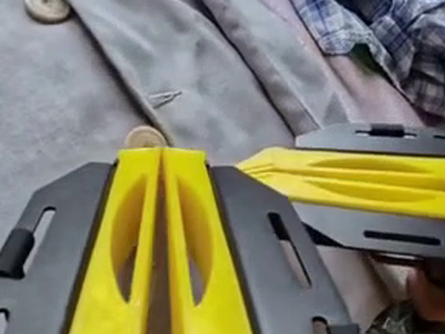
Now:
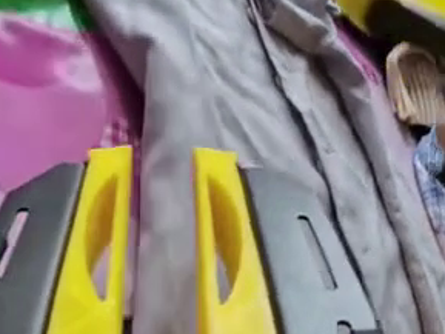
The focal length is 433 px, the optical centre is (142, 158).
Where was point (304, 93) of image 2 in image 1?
out of view
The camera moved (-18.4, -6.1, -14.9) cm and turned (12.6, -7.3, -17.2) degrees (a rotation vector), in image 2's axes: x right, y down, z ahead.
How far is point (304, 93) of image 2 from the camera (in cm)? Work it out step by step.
Match in image 1: out of view, so can't triangulate
Depth by eye ≈ 48.2 cm
